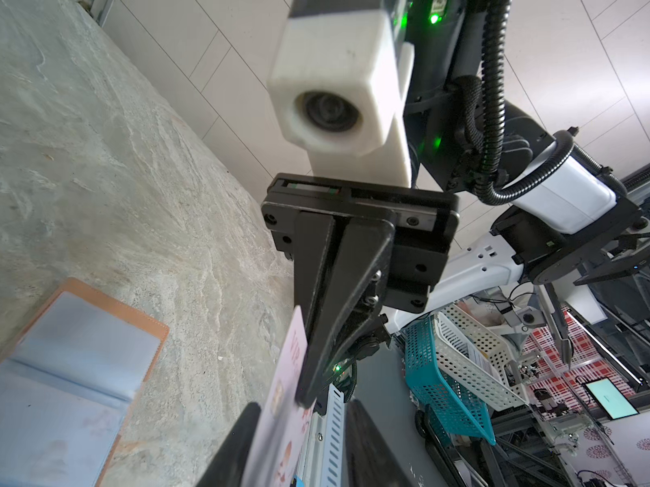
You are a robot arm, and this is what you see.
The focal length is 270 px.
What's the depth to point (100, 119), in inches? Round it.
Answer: Around 15 in.
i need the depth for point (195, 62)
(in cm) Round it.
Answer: Around 59 cm.
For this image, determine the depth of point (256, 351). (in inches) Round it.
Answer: Around 15 in.
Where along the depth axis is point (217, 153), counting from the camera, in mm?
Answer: Around 669 mm.
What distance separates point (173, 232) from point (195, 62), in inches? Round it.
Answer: Around 17 in.
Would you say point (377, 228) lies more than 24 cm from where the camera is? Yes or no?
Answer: No.
